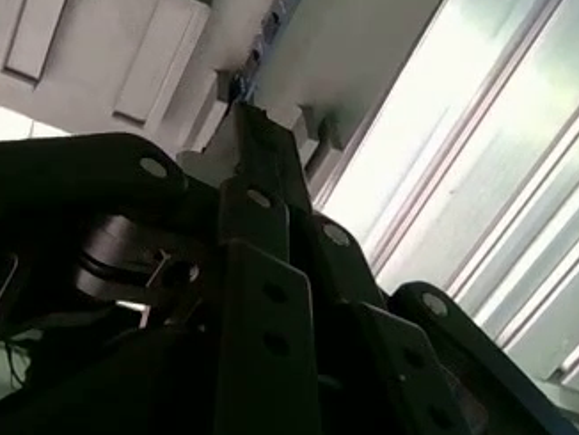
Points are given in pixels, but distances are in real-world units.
est. distance point (515, 31) to point (384, 343) ... 20 cm
lens-to-point (363, 322) distance ... 10 cm
point (402, 364) or point (515, 31) in front ... Point (402, 364)
farther target (point (253, 380), point (134, 235)) ... Point (134, 235)
point (384, 343) z distance from camera ... 10 cm
